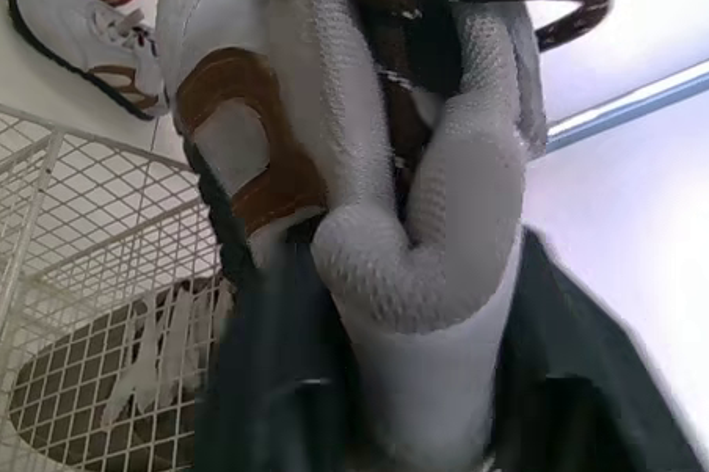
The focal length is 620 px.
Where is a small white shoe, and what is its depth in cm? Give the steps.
Location: (102, 44)
Endpoints: (74, 73), (115, 12)
Size in the image = sqrt((115 - 74)^2 + (73 - 12)^2) = 73 px
Physical size ≈ 5.8 cm
Distance = focal length * physical size / size in the image = 620 * 5.8 / 73 = 49.3 cm
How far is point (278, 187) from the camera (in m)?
0.088
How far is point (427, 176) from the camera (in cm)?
6.3
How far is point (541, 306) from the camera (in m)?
0.066
